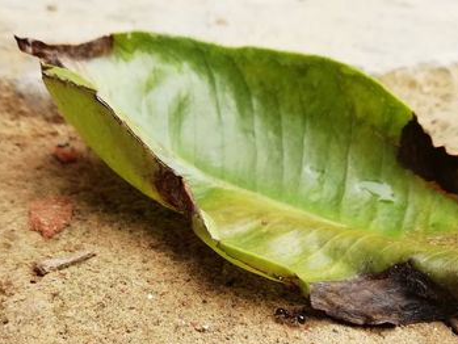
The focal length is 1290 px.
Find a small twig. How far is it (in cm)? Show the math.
Pixel: (61, 263)
Endpoints: (33, 269), (96, 254)
Size in the image = √((96 − 33)² + (269 − 254)²) = 65 px
Physical size ≈ 1.1 cm
Distance = focal length × physical size / size in the image = 1290 × 1.1 / 65 = 21.8 cm
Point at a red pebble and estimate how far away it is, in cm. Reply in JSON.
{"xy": [50, 215], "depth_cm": 23.1}
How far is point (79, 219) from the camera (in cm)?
23.2
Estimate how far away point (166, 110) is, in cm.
24.1
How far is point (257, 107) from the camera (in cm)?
24.3
